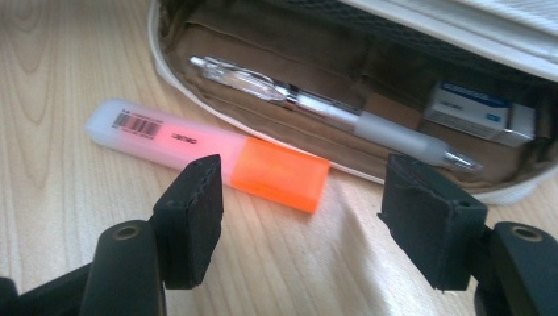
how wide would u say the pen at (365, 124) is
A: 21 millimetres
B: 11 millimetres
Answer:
B: 11 millimetres
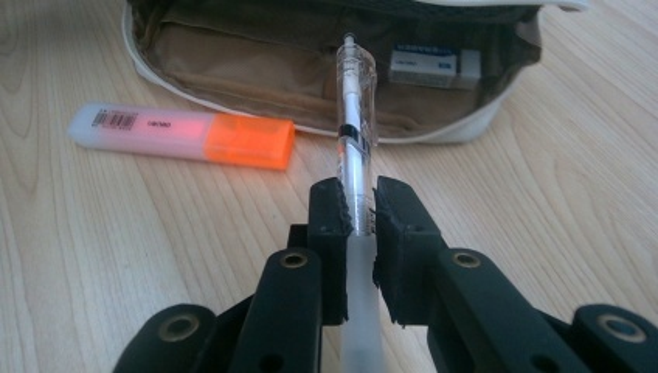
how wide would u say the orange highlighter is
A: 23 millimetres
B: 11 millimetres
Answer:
A: 23 millimetres
